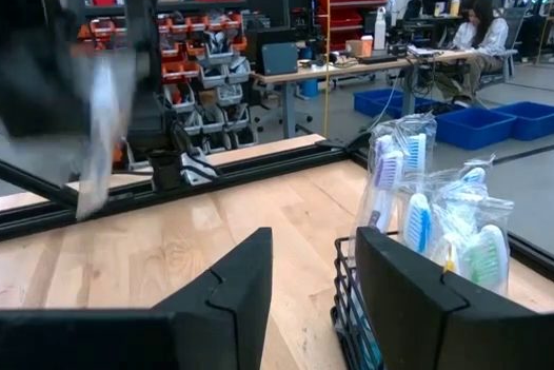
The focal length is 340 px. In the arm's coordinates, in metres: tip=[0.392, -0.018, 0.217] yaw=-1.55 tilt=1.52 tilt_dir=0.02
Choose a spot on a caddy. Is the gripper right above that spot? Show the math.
Caddy: at (351, 305)
Where the gripper would land: below the picture
Gap right in the picture ≈ 0.034 m
Gap up in the picture ≈ 0.126 m
Picture right, in the arm's axes = (cos(yaw), sin(yaw)) = (cos(-1.55), sin(-1.55)) = (0.021, -1.000)
Picture up, in the arm's axes = (-sin(yaw), cos(yaw)) = (1.000, 0.021)
Move = gap right × picture right + gap up × picture up = 0.034 × (0.021, -1.000) + 0.126 × (1.000, 0.021) = (0.127, -0.031) m
New position = tip + move = (0.392, -0.018) + (0.127, -0.031) = (0.519, -0.049) m
Distance to move = √(0.127² + (-0.031)²) = 0.131 m
Lined up (within 0.02 m)? 0.131 ≥ 0.02, so no
